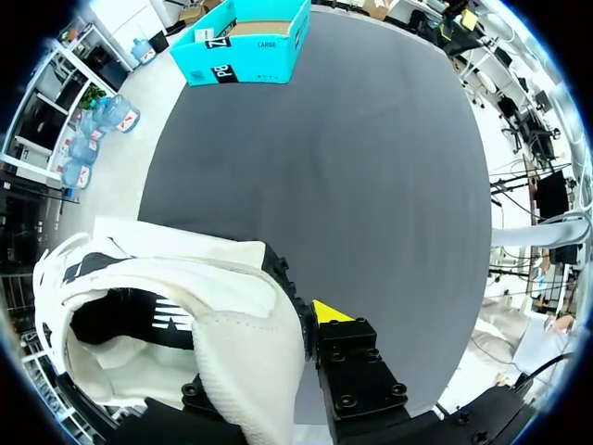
Operator: How far does the camera sit from the spot at <422, 371>? (in cm) Digits only.
Robot: 34.5
Operator: Distance between the spot at <375, 328> and the spot at <157, 164> please
(in cm) Digits only.
Robot: 62.6
Operator: depth of the spot at <375, 328>
(in cm) Digits only.
Robot: 35.6
